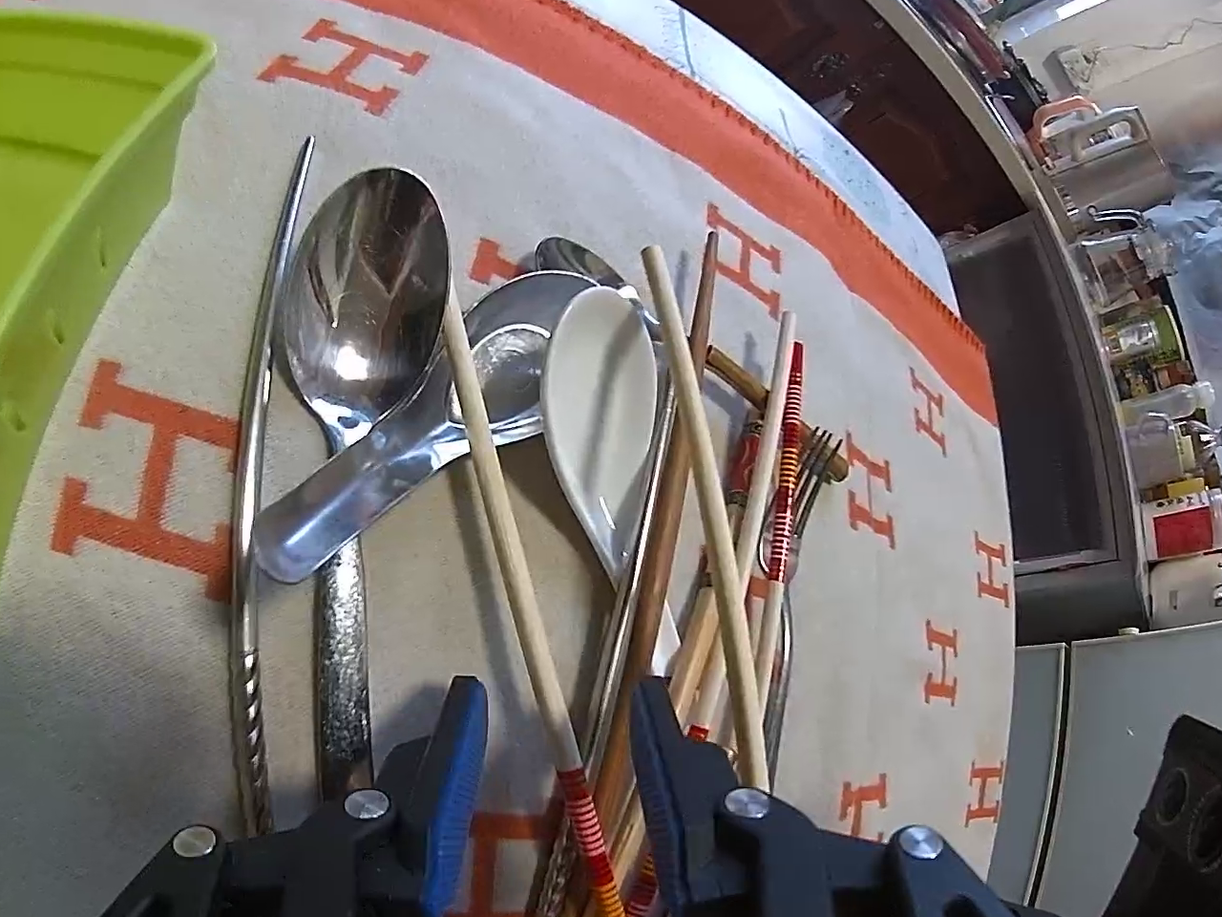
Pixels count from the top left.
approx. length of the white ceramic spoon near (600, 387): 6.4 cm.
